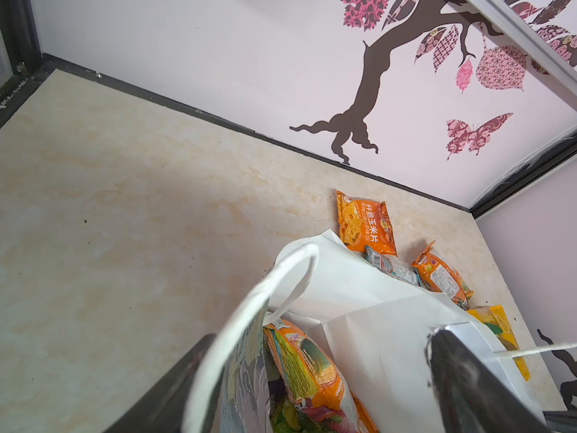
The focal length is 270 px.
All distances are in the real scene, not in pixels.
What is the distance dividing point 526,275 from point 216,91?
961 millimetres

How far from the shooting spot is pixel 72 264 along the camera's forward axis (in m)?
0.36

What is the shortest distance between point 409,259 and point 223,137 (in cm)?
48.5

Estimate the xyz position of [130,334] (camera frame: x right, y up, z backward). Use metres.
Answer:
(-0.177, -0.125, -0.352)

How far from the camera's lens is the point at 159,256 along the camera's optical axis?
15.98 inches

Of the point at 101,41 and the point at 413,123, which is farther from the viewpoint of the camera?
the point at 413,123

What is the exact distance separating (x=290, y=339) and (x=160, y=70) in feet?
1.67

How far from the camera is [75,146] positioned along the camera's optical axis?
0.44 metres

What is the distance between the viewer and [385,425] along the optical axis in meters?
0.30

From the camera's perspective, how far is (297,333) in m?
0.30

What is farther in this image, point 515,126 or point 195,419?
point 515,126

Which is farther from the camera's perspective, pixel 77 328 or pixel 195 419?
pixel 77 328

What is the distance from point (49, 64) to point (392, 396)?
2.284 feet

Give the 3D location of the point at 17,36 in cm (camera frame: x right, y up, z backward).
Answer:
(-41.3, 26.1, -46.3)

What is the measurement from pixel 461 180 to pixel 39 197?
3.207 ft

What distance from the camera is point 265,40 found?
49.1 centimetres

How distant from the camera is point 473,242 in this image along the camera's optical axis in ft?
2.52

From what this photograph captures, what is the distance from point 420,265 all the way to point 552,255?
18.43 inches

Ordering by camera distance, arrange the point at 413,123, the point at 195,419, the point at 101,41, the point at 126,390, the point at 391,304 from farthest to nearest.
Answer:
the point at 413,123
the point at 101,41
the point at 126,390
the point at 391,304
the point at 195,419

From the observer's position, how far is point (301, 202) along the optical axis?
562mm

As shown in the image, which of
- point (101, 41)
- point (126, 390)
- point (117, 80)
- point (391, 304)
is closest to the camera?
point (391, 304)

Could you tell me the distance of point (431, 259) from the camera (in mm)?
579

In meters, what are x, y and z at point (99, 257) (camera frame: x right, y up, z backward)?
(-0.230, -0.045, -0.379)
